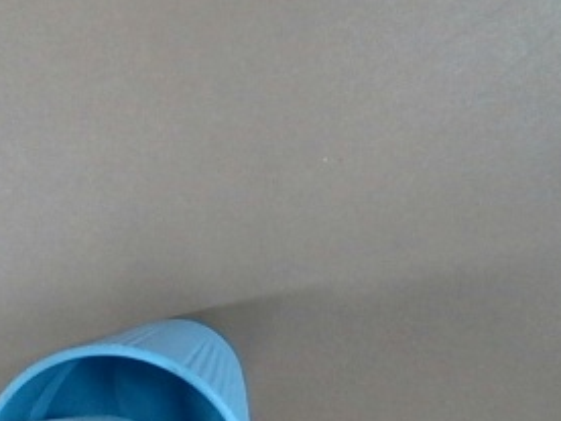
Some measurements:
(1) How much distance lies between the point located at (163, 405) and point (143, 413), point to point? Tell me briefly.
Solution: About 0.9 centimeters apart.
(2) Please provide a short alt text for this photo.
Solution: A blue ribbed cup, partly out of frame, on a plain greyish-brown surface.
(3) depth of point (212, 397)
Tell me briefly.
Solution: 25.7 centimeters.
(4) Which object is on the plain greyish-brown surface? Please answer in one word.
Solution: Cup
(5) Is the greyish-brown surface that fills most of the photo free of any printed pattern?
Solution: Yes, it is plain.
